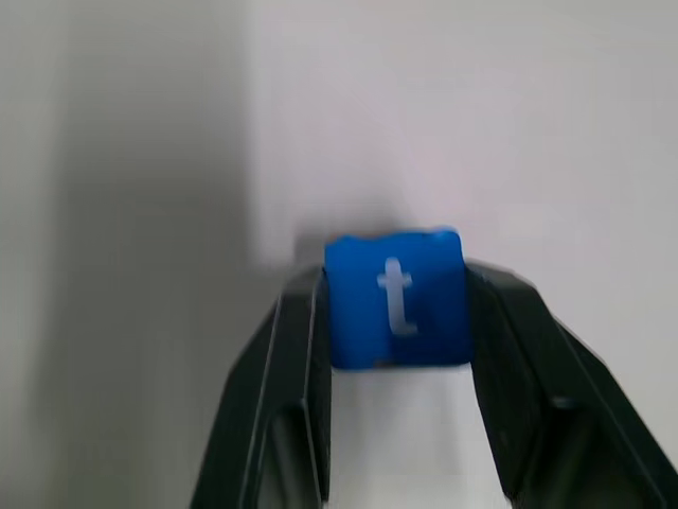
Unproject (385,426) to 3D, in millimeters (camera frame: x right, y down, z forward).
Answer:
(12, 41, 99)

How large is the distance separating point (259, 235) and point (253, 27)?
73 mm

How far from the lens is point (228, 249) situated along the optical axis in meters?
0.12

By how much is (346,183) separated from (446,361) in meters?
0.07

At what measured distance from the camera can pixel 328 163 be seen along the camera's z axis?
133mm

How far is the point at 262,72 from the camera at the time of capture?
13.6 centimetres

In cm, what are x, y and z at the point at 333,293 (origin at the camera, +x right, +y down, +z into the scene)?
(0.0, 0.9, 9.5)

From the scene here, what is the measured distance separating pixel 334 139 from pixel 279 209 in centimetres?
3.0

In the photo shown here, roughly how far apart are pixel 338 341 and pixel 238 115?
0.08 metres

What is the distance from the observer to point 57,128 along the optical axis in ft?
0.41

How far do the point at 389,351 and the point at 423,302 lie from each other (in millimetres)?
13

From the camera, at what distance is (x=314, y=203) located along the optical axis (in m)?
0.13

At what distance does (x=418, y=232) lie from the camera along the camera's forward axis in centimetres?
9.5

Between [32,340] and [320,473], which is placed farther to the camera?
[32,340]

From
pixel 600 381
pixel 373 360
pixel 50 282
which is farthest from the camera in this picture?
pixel 50 282

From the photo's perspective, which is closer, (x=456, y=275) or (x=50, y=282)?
(x=456, y=275)

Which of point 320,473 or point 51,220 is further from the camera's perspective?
point 51,220

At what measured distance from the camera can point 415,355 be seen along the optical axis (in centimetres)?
9.1

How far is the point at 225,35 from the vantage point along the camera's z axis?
0.14 meters

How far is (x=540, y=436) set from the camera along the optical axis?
61 mm

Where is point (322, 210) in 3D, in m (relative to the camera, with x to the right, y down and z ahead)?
(-0.004, -0.013, 0.129)

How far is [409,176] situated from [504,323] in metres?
0.07

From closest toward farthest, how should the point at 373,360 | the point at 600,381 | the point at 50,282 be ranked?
the point at 600,381, the point at 373,360, the point at 50,282
